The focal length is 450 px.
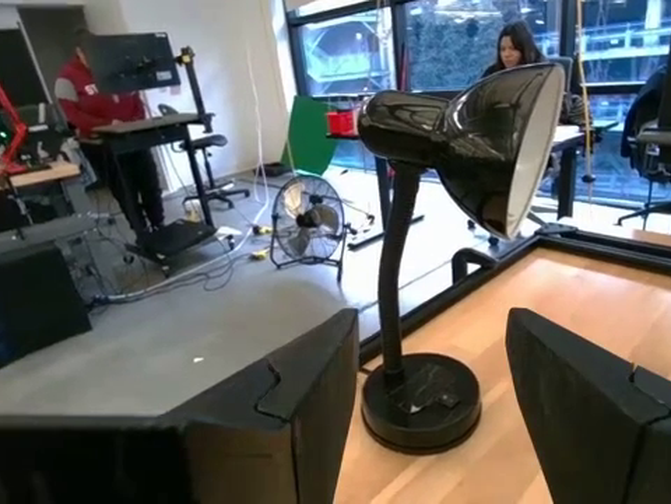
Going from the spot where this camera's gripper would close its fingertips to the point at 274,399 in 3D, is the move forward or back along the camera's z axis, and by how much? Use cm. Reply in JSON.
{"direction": "back", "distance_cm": 4.1}

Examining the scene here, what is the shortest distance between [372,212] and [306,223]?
2.791 ft

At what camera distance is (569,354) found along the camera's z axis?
7.5 centimetres

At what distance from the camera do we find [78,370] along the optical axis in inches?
88.44

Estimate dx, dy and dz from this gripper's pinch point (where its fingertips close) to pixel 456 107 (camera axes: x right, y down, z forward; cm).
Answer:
(6.9, -12.9, 22.5)

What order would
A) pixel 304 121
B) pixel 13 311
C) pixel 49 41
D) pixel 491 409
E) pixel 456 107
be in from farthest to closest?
pixel 49 41, pixel 304 121, pixel 13 311, pixel 491 409, pixel 456 107

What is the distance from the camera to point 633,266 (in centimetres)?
68.5

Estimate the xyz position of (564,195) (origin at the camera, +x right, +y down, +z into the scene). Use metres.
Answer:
(1.155, -0.288, 2.175)

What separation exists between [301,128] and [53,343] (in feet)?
7.02

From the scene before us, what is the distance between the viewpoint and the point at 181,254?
3356 millimetres

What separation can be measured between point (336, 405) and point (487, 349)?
1.680ft

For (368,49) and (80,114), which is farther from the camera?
(368,49)

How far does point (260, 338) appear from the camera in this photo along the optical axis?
227.3cm

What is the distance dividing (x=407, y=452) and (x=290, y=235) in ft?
8.51

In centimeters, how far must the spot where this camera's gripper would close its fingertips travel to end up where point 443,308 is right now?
56.9

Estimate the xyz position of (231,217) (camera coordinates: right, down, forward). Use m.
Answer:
(-0.846, -0.283, 3.852)

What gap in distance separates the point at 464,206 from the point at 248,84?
5.04 m

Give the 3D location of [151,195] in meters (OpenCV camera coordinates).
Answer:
(-1.297, -0.404, 3.379)

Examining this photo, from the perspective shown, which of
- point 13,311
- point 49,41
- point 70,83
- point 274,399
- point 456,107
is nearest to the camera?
point 274,399

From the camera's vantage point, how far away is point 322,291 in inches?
104.48

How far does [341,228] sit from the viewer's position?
2.91m

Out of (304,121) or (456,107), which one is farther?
(304,121)

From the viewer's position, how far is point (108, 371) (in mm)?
2195

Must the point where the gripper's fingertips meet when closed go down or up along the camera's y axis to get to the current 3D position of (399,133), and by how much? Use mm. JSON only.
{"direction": "up", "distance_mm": 116}

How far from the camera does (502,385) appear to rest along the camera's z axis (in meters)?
0.49

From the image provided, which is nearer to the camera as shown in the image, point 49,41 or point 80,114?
point 80,114

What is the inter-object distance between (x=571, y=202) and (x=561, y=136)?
0.37 metres
